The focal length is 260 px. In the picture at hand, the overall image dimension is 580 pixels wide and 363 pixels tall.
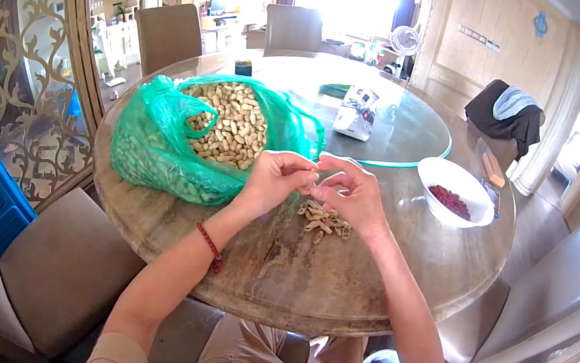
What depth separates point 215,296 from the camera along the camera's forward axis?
13.24 inches

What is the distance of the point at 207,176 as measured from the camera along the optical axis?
381mm

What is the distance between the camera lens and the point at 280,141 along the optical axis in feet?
1.477

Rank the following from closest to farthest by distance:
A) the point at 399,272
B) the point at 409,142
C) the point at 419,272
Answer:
the point at 399,272
the point at 419,272
the point at 409,142

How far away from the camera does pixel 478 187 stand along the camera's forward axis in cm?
49.8

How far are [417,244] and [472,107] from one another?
4.430 feet

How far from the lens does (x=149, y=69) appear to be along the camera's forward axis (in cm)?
129.4

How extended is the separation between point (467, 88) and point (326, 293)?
264.3 centimetres

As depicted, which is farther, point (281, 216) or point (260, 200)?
point (281, 216)

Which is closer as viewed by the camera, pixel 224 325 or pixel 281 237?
pixel 281 237

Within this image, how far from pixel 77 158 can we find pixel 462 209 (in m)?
2.284

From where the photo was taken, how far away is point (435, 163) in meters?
0.540

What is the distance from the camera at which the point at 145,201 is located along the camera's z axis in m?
0.419

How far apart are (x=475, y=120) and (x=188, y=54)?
1.744 m

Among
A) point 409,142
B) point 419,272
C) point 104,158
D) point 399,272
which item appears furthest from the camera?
point 409,142

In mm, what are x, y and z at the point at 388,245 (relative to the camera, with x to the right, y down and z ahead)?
(130, 81, 319)

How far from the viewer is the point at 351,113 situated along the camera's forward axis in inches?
22.43

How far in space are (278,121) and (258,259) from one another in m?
0.246

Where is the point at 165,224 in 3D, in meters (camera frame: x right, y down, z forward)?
(-0.203, 0.068, 0.388)

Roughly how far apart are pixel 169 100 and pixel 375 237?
0.368 metres

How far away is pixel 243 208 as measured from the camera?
0.326 meters

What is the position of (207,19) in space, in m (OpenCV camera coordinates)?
(-1.370, -2.855, 3.769)
